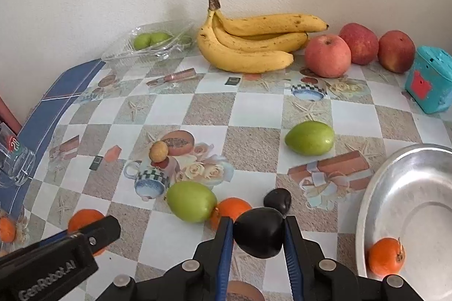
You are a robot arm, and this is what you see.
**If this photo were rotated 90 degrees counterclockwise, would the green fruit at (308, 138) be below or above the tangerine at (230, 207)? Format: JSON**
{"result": "above"}

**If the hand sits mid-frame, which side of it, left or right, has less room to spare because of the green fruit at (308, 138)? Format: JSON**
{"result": "right"}

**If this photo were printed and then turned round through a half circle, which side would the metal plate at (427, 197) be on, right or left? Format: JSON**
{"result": "left"}

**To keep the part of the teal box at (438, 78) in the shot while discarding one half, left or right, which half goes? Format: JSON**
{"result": "left"}

